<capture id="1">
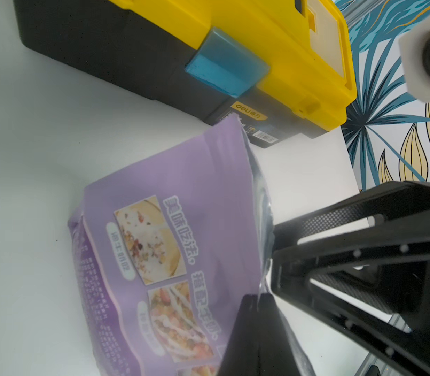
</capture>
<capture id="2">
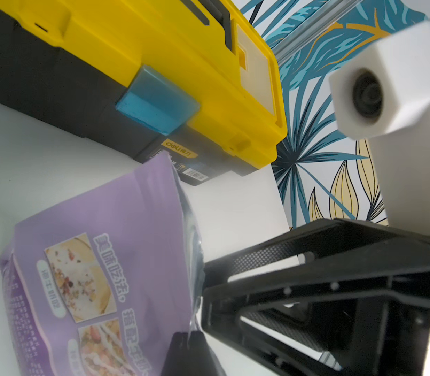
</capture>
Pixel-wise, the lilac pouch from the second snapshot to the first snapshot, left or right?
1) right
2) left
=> 1
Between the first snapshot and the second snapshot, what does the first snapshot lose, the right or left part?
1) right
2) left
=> 1
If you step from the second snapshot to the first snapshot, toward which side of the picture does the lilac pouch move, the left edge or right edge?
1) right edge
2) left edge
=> 1
